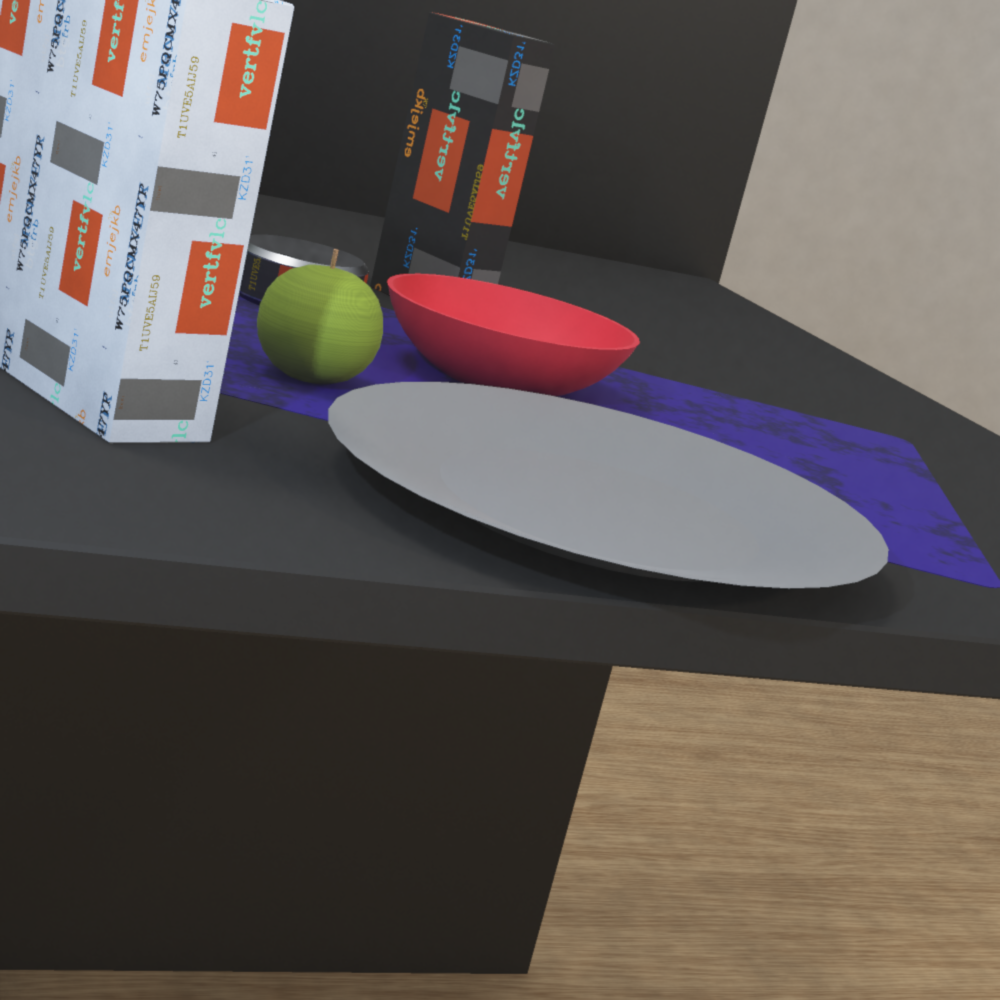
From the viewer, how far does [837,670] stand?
729 mm

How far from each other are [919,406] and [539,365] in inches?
17.41

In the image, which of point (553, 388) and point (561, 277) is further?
point (561, 277)

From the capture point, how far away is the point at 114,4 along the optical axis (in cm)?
70.3

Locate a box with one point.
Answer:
[462,152]

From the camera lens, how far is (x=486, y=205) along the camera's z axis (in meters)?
1.122

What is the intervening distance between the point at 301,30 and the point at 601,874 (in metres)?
1.187

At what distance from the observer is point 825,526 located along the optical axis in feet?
2.657

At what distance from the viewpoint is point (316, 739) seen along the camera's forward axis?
1716 millimetres

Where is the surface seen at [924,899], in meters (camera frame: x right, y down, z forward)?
(0.591, 0.556, 2.324)

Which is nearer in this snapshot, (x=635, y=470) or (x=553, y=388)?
(x=635, y=470)

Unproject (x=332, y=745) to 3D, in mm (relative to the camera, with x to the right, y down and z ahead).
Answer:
(-173, 254, 1725)

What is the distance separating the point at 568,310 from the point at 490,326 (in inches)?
2.00

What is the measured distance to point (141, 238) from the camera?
27.31 inches

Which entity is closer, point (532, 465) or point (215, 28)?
point (215, 28)

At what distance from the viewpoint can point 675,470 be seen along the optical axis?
870 mm

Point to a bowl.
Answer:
(504, 351)

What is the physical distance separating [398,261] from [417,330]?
0.755 ft

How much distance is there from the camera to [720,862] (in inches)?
89.98
